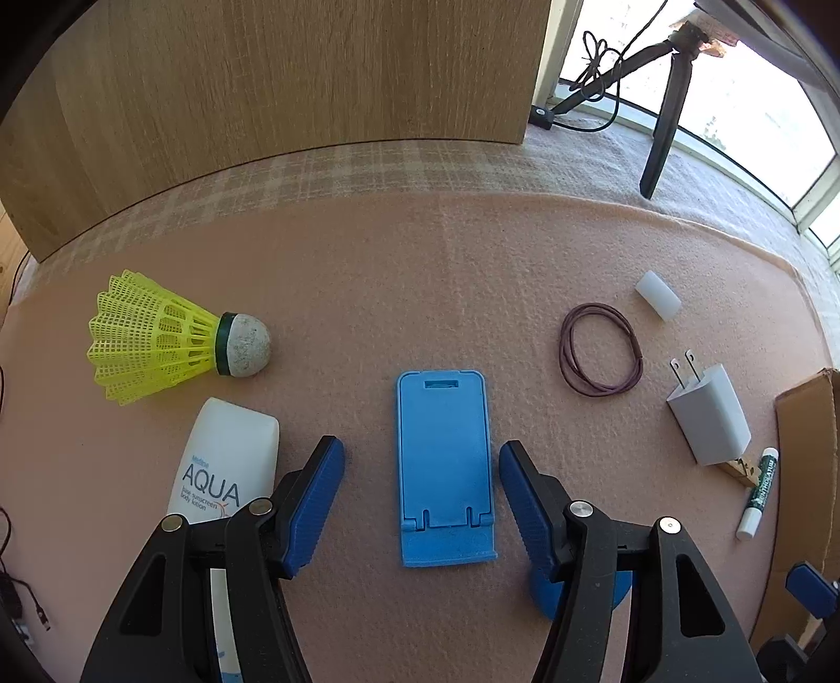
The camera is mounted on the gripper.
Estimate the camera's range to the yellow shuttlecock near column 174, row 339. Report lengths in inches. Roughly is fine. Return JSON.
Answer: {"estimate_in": 4}
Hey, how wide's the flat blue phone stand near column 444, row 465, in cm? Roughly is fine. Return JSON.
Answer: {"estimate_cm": 4}
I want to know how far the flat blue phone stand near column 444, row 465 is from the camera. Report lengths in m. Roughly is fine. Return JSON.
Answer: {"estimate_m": 0.12}
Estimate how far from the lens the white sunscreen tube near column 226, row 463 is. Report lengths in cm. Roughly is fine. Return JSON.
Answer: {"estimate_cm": 10}
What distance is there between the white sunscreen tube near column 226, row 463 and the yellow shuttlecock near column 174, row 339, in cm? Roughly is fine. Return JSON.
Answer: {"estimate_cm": 5}
